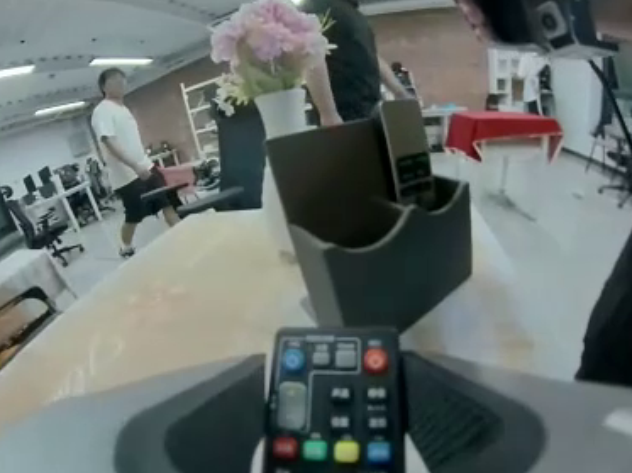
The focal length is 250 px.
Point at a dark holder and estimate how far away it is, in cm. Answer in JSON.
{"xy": [383, 261], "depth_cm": 17.4}
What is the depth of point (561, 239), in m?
1.508
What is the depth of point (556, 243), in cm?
149.6
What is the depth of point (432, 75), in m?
3.993
